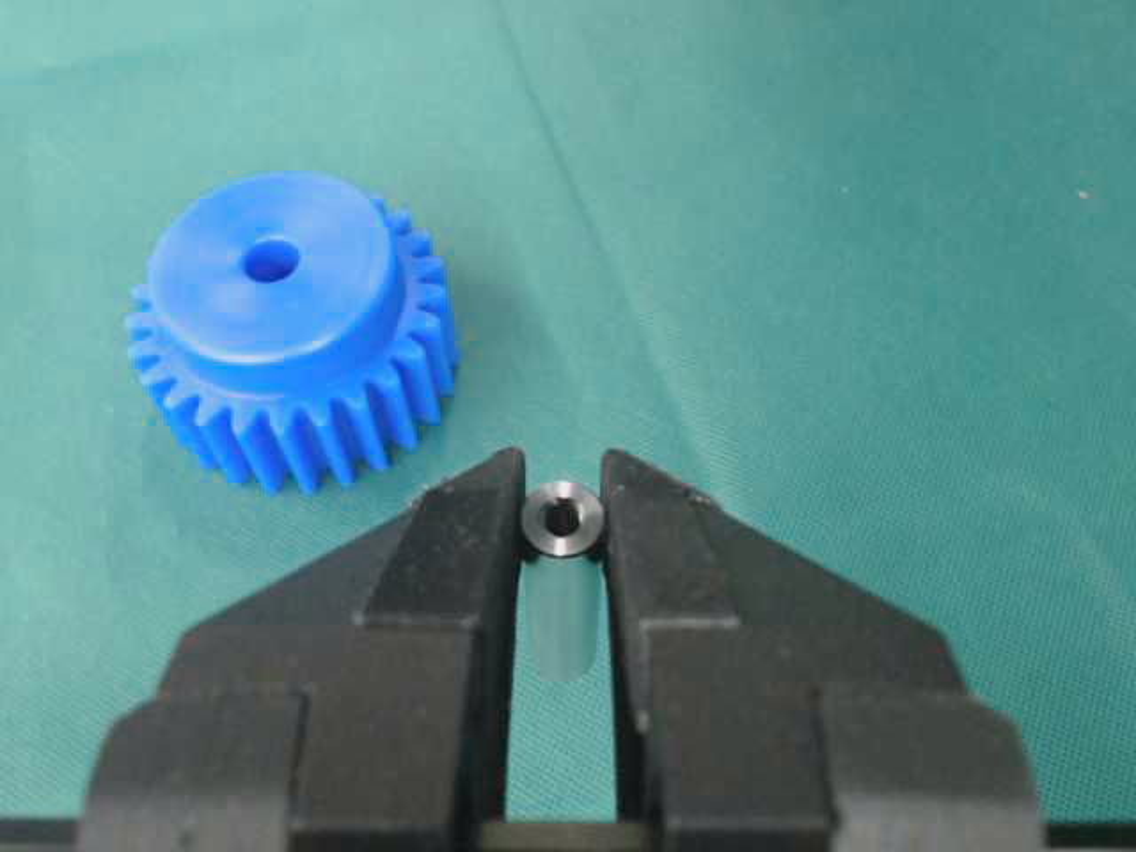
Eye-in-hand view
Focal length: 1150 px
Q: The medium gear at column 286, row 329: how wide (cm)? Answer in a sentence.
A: The real width of the medium gear at column 286, row 329 is roughly 7.7 cm.
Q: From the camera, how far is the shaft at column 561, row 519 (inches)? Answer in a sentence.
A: The range from the camera to the shaft at column 561, row 519 is 5.7 in.
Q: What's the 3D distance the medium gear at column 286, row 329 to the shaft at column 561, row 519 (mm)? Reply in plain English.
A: Straight-line distance, the medium gear at column 286, row 329 to the shaft at column 561, row 519: 132 mm.
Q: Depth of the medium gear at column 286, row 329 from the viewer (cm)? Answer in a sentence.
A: The z-distance from the camera to the medium gear at column 286, row 329 is 25.8 cm.
